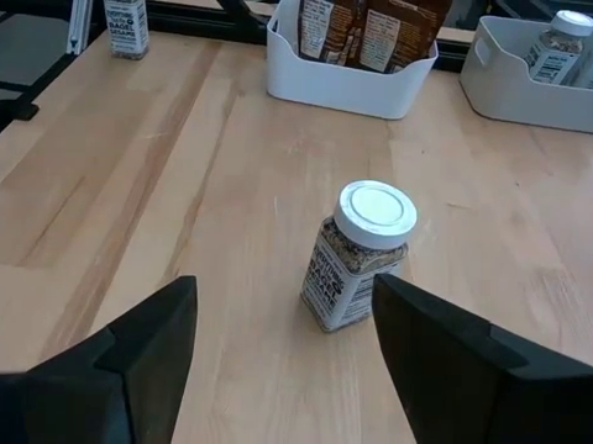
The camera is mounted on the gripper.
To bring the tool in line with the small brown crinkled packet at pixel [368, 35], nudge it right.
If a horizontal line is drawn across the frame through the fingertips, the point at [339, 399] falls below it.
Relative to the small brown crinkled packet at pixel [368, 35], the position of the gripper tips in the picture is lower.
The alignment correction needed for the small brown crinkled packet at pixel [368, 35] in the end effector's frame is 0.131 m right and 0.098 m up.
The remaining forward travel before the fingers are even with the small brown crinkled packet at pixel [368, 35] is 0.405 m.
